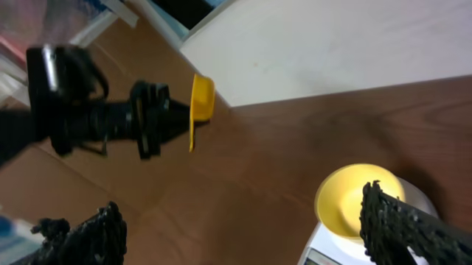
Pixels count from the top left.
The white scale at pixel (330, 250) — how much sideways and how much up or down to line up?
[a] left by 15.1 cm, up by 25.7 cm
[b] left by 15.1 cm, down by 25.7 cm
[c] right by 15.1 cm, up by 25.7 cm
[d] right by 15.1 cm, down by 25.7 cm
d
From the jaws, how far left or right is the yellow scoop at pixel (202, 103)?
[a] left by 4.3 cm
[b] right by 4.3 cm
a
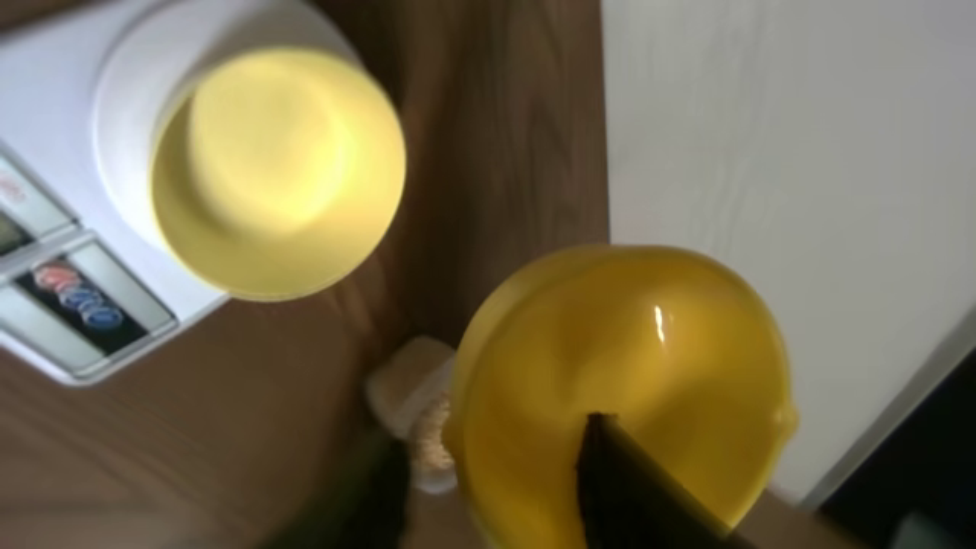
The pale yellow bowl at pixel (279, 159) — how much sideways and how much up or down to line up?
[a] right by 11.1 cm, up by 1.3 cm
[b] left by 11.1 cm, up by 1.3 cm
b
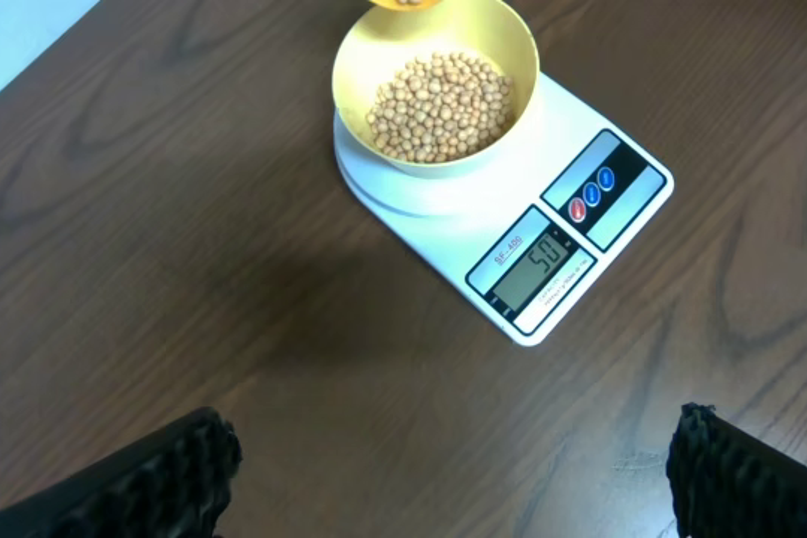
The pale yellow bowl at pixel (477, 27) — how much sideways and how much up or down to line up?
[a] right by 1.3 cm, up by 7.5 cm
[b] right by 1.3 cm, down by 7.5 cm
a
